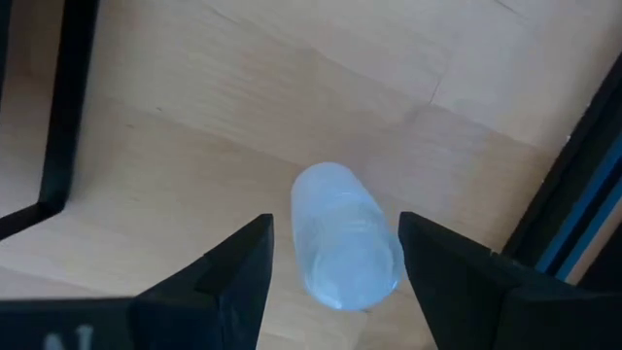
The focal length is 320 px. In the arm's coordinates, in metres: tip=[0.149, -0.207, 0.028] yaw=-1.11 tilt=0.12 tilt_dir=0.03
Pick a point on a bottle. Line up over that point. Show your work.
Bottle: pixel (348, 248)
Spot straight below the gripper: (339, 224)
Offset right in the image ≈ 0.000 m
Offset up in the image ≈ -0.001 m
Image right, in the arm's axes = (cos(yaw), sin(yaw)) = (cos(-1.11), sin(-1.11)) = (0.445, -0.896)
Image up, in the arm's axes = (-sin(yaw), cos(yaw)) = (0.896, 0.445)
Move = offset right · image right + offset up · image up = 0.000 · (0.445, -0.896) + (-0.001) · (0.896, 0.445) = (-0.001, 0.000) m
New position = tip + move = (0.149, -0.207) + (-0.001, 0.000) = (0.148, -0.207) m
Length of the move = √((-0.001)² + 0.000²) = 0.001 m
Lined up before the move (within 0.02 m)? 0.001 < 0.02, so yes
